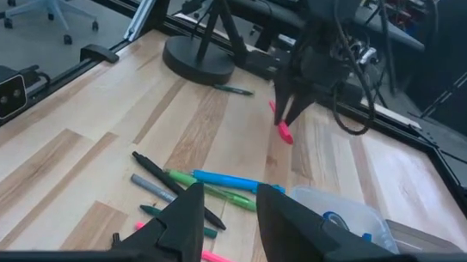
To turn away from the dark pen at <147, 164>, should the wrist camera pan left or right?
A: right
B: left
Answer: A: right
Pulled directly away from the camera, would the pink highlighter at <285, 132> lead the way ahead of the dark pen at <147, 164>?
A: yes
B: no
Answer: A: yes
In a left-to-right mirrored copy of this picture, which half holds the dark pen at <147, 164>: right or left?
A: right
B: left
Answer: A: right
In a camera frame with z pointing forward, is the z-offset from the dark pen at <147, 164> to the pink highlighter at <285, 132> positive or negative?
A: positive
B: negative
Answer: A: positive
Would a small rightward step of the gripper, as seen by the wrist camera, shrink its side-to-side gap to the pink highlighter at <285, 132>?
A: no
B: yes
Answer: B: yes
